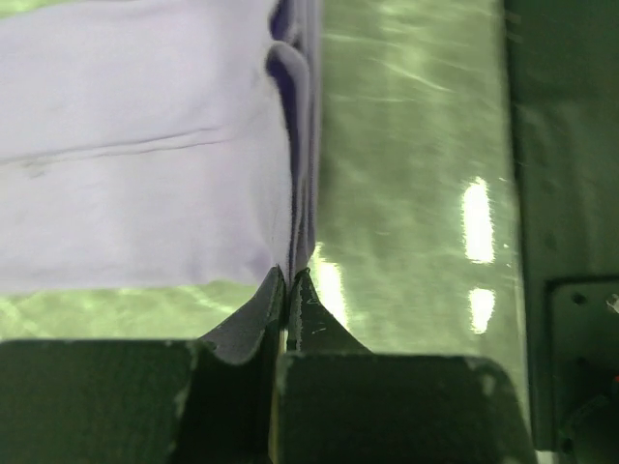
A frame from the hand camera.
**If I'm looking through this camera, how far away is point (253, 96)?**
25.4 centimeters or so.

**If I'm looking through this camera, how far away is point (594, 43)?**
20.7 centimeters or so.

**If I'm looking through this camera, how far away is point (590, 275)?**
22.7 centimeters or so.

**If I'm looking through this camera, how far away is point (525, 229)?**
23.4 centimeters or so.

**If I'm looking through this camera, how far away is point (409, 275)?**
25.4 centimeters or so.

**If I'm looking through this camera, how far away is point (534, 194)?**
22.8 centimeters or so.

